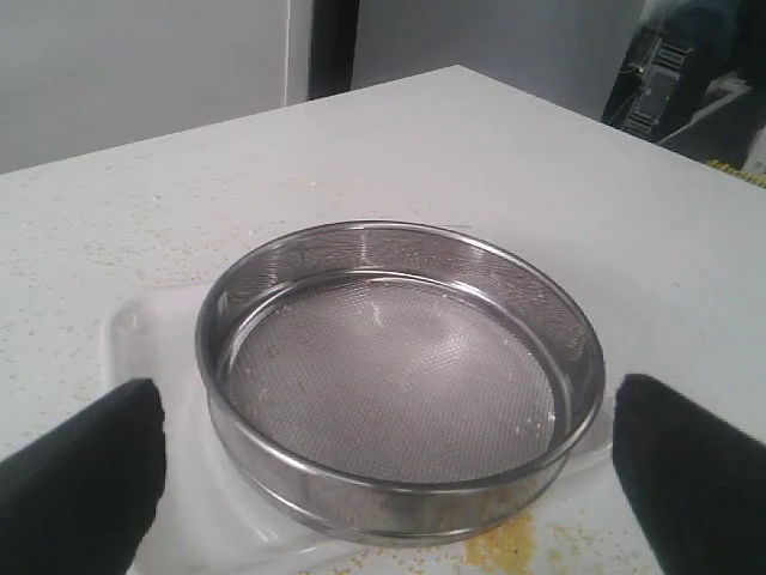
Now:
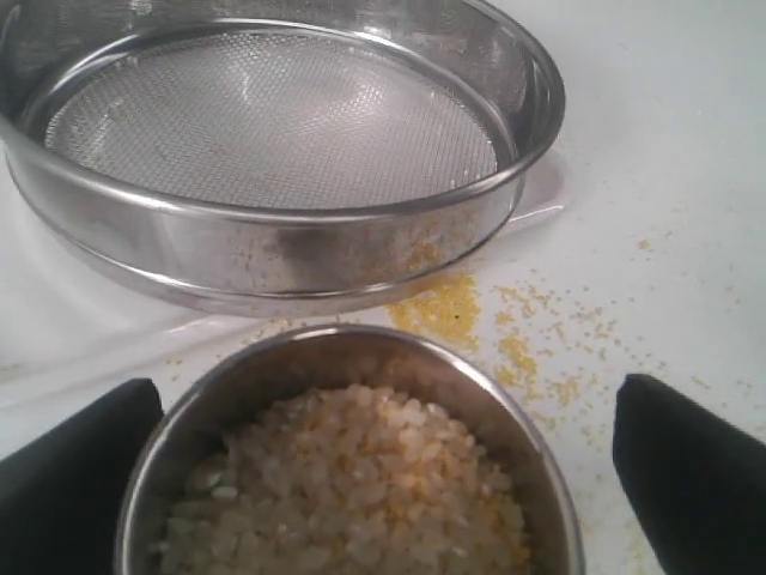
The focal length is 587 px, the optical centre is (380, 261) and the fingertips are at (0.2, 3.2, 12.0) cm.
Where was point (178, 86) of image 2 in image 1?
[317, 329]
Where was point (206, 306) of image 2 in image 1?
[331, 534]
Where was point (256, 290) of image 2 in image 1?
[366, 528]
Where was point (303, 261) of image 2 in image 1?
[404, 514]
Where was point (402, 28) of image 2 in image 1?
[487, 282]
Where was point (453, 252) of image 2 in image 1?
[512, 504]
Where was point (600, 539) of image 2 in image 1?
out of view
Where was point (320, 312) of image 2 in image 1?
[412, 545]
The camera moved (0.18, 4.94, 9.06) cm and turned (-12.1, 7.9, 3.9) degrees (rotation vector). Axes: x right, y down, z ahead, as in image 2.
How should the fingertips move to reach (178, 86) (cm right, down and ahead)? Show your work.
Same point in image 1: (317, 329)
Lens distortion: small
Without the rotation = (317, 329) rotated by (12.1, -7.9, -3.9) degrees = (234, 212)
Disparity in y = 212 - 86 = 126 px
Pixels from centre = 212 - 261 = -49 px
Depth = (focal length * move down - pixels from centre * move ahead) / disparity = (587 * 4.94 - (-49) * 9.06) / 126 = (2899.78 - (-443.94)) / 126 = 3343.72 / 126 = 26.5 cm
Right of the camera ≈ -9.0 cm
Down from the camera ≈ -7.8 cm
Offset = (right, down, depth) - fingertips = (-9.0, -7.8, 26.5) - (0.2, 3.2, 12.0) = (-9.2, -11.0, 14.5) cm
Is that point where the fingertips would close? no
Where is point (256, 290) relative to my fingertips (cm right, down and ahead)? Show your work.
Same point in image 1: (366, 528)
Lens distortion: small
Without the rotation = (366, 528) rotated by (12.1, -7.9, -3.9) degrees = (301, 394)
Disparity in y = 394 - 290 = 104 px
Pixels from centre = 394 - 261 = 133 px
Depth = (focal length * move down - pixels from centre * move ahead) / disparity = (587 * 4.94 - 133 * 9.06) / 104 = (2899.78 - 1204.98) / 104 = 1694.8 / 104 = 16.3 cm
Right of the camera = (x - centre x) * depth / focal length = (256 - 380) * 16.3 / 587 = -3.4 cm
Down from the camera = (y - centre y) * depth / focal length = (290 - 261) * 16.3 / 587 = 0.8 cm
Offset = (right, down, depth) - fingertips = (-3.4, 0.8, 16.3) - (0.2, 3.2, 12.0) = (-3.6, -2.4, 4.3) cm
Is that point where the fingertips would close? no
